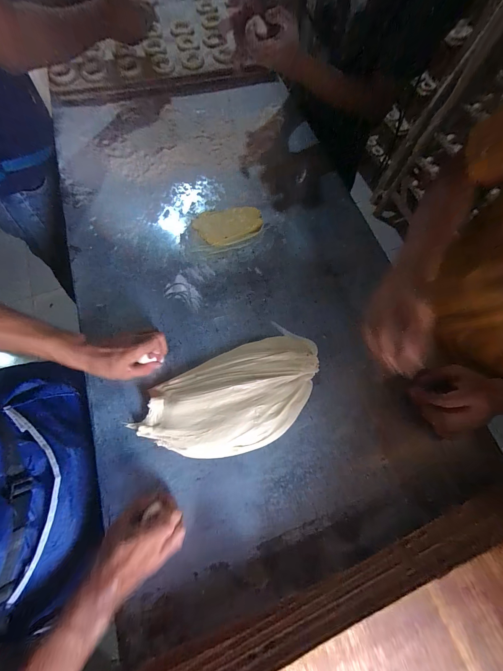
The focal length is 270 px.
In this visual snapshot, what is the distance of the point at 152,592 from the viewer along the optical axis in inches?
15.43

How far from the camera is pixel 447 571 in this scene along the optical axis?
361mm

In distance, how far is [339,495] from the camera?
44.9 cm

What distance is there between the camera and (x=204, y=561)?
1.338ft

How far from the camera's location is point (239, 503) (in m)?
0.432

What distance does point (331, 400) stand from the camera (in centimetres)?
49.7

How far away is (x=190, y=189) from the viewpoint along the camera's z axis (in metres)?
0.618

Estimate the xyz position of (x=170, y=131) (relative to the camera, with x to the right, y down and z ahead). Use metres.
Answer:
(-0.215, -0.544, 0.673)

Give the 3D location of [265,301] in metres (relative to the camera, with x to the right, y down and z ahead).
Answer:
(0.024, -0.073, 0.533)

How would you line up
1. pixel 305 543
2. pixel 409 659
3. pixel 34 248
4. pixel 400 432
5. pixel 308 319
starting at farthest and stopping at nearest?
pixel 34 248
pixel 308 319
pixel 400 432
pixel 305 543
pixel 409 659

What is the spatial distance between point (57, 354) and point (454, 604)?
0.598 m

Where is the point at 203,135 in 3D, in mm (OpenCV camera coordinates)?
(-125, -521, 665)

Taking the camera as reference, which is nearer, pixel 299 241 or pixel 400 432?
pixel 400 432

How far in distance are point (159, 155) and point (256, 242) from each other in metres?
0.344

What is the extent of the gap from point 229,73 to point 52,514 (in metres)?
1.067

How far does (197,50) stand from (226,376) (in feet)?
3.132

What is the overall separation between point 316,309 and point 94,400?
43.1cm

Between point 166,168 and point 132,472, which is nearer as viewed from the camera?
point 132,472

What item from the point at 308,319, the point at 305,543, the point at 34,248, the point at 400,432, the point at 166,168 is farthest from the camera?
the point at 34,248

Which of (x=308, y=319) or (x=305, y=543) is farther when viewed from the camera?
(x=308, y=319)

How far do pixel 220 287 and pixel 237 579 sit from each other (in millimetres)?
454

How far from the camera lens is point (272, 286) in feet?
1.773

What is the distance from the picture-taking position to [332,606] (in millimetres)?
365
